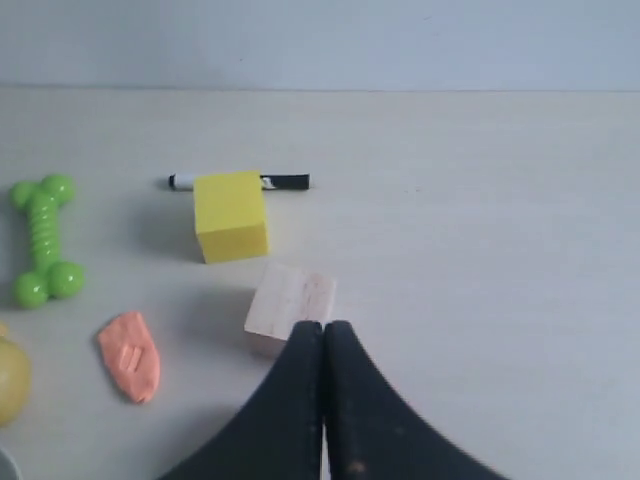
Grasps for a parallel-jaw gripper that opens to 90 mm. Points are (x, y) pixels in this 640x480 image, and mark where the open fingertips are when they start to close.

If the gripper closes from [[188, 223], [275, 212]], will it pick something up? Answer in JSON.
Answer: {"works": true}

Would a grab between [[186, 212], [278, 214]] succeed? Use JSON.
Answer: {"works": true}

